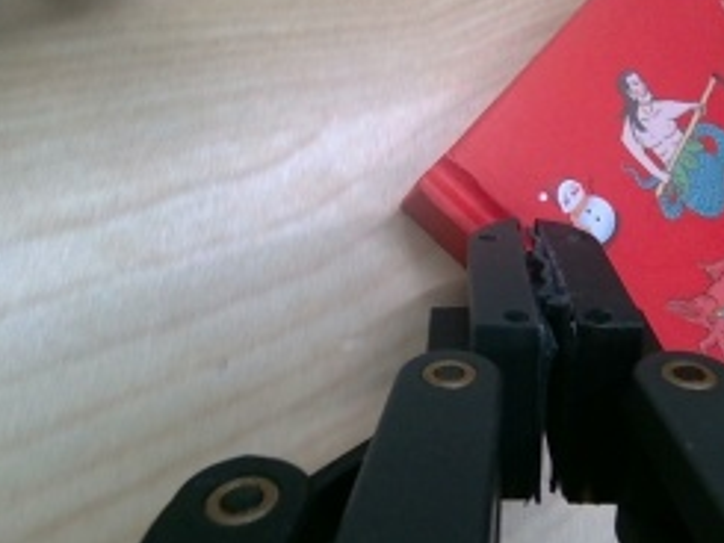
For this image, determine the depth of the surface at (119, 92). (in centimetres) Roughly is fine. Answer in JSON.
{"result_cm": 11}
Compare the depth of the surface at (716, 370) and the surface at (373, 258). Which is farther? Answer in JSON.
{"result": "surface at (373, 258)"}
What's the distance to the surface at (19, 160) from the camera position, in centimetres? Roughly is fine. Answer in JSON.
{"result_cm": 10}
What is the distance between the camera and the surface at (382, 151), in centimetres? Roughly is fine. Answer in JSON.
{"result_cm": 12}
Estimate the real-world distance between the surface at (373, 258) and the surface at (119, 92). (in centimetres) Roughly is fine. Answer in JSON.
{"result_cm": 5}
Quick sanity check: the surface at (291, 113) more than 9 centimeters out from the camera? Answer in JSON.
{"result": true}
